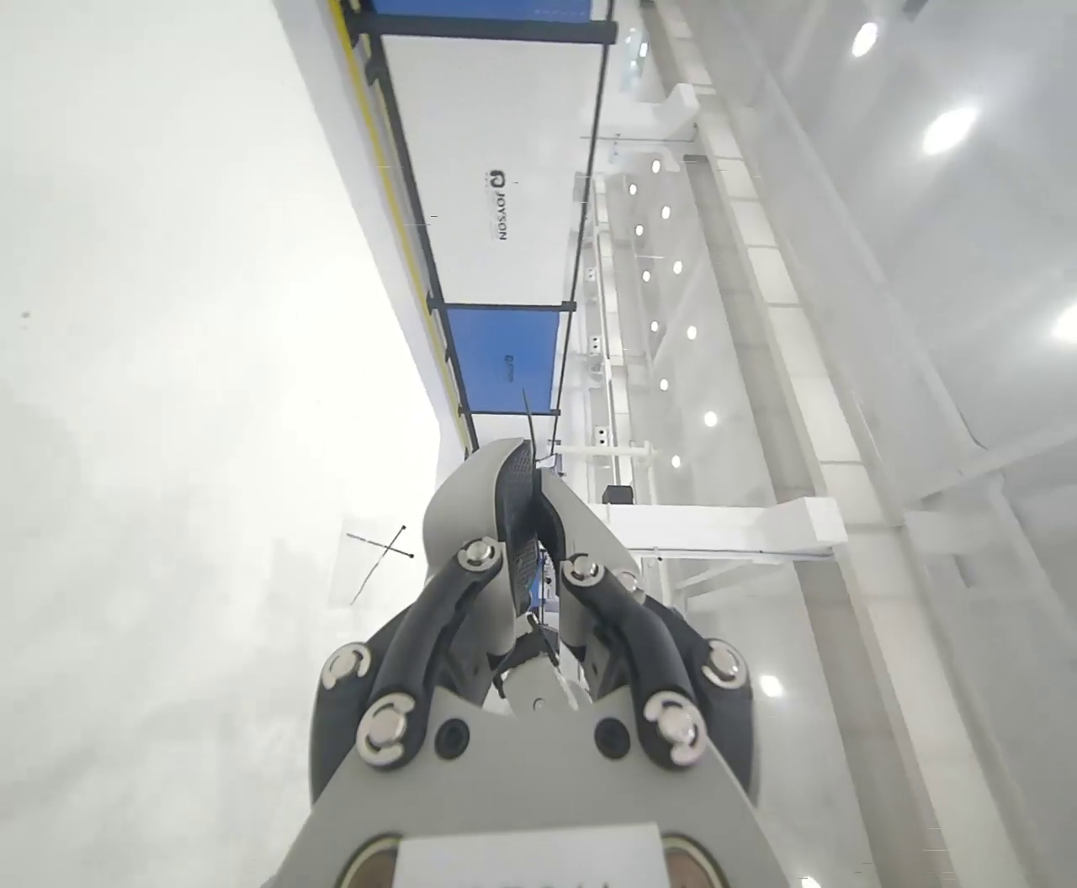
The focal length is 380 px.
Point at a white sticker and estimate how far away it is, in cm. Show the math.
Position in the image: (589, 855)
Endpoints: (398, 856), (663, 856)
Size in the image = 663 - 398 = 265 px
True size ≈ 3.3 cm
Distance = focal length × true size / size in the image = 380 × 3.3 / 265 = 4.7 cm
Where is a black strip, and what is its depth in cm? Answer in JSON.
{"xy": [585, 202], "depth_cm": 200.3}
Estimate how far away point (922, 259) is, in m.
2.707
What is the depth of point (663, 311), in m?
5.240
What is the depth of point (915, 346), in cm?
282.7
